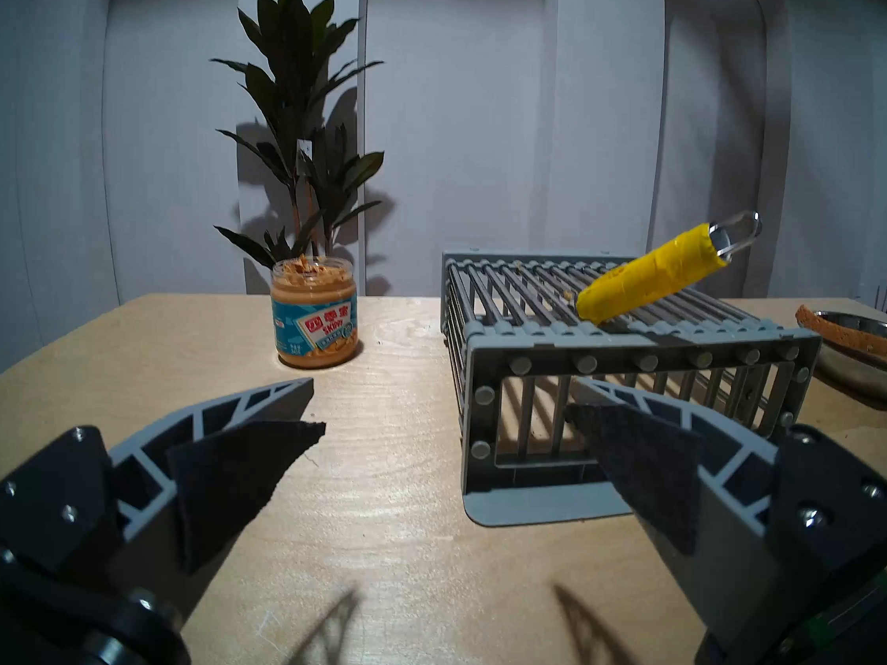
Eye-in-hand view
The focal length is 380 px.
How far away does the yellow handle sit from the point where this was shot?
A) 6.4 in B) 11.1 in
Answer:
A
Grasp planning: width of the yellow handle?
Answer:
0.9 in
